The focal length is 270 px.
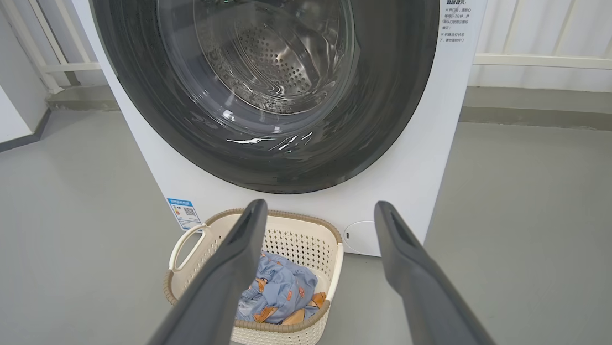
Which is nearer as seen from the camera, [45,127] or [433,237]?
[433,237]

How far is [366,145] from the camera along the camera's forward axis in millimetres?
372

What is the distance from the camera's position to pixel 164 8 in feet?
1.224

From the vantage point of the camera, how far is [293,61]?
1.377 feet

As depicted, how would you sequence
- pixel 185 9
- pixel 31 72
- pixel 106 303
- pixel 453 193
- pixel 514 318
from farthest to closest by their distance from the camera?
1. pixel 31 72
2. pixel 453 193
3. pixel 106 303
4. pixel 514 318
5. pixel 185 9

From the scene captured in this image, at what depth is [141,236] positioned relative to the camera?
704 mm

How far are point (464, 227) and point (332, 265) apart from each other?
35.3 cm

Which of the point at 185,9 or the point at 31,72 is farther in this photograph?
the point at 31,72

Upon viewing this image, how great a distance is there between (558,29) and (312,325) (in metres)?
1.280

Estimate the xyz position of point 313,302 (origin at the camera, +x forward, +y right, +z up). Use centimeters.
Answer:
(50.2, 1.4, -23.6)

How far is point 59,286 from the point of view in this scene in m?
0.600

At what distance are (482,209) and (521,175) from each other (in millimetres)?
222

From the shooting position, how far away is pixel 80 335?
508mm

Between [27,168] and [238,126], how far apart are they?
1139 millimetres

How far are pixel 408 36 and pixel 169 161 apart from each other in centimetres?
48.1

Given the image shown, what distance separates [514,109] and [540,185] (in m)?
0.395

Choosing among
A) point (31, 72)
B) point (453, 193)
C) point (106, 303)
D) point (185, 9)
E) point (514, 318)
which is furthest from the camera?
point (31, 72)

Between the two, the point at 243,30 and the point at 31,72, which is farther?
the point at 31,72

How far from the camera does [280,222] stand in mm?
553

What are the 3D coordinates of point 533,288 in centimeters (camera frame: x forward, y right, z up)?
(50.5, 43.5, -22.2)

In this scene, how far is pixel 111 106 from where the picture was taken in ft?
4.677

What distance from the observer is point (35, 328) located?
0.520m

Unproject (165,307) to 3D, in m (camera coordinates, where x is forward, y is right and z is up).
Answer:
(0.542, -0.278, -0.265)
